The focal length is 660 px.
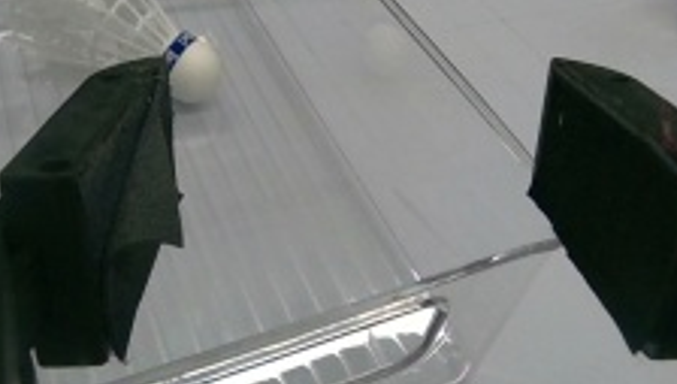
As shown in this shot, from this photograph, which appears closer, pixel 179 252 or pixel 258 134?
pixel 179 252

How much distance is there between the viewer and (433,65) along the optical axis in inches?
7.92

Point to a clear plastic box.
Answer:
(394, 71)

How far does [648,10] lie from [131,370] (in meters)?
0.370

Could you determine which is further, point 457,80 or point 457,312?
point 457,80

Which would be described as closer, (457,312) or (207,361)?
(207,361)

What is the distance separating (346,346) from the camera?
150 millimetres

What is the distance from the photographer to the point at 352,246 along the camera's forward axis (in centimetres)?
24.3

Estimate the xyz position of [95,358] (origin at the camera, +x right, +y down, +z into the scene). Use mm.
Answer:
(-30, 20, 81)

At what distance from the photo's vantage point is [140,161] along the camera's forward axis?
0.091 m

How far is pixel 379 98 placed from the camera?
237 millimetres

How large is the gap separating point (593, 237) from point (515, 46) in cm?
27.7

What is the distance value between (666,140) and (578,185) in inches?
0.72

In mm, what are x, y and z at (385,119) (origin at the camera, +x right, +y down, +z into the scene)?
(17, -26, 236)

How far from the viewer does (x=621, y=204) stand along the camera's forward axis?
0.090 meters

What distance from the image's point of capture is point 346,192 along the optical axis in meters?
0.262

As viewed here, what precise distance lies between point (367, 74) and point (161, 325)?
11.3cm

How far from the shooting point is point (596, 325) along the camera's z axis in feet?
0.785
